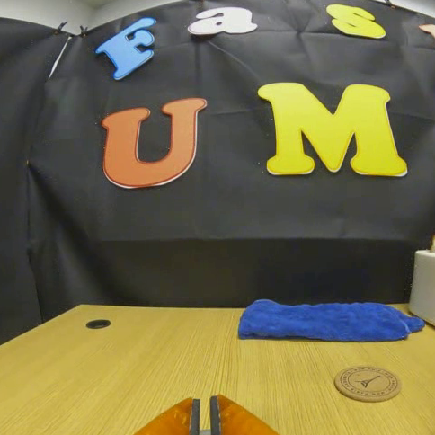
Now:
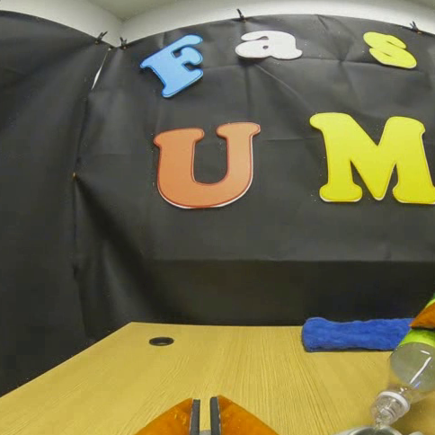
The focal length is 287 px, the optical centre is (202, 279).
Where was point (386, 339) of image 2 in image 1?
[332, 327]
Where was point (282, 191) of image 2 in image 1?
[227, 166]
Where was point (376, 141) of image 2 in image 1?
[331, 110]
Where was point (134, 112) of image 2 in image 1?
[87, 97]
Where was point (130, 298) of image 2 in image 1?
[82, 281]
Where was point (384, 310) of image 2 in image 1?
[342, 291]
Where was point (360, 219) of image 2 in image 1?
[313, 193]
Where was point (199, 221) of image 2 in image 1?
[143, 200]
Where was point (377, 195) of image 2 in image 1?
[332, 166]
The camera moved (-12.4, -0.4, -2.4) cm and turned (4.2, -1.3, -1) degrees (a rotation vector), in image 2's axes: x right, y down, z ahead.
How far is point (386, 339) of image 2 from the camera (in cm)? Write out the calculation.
In image 1: (332, 327)
Lens distortion: too large to triangulate
Estimated depth ≈ 46.5 cm
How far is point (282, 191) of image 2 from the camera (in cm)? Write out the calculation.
In image 1: (227, 166)
Lens distortion: too large to triangulate
Estimated depth ≈ 66.3 cm
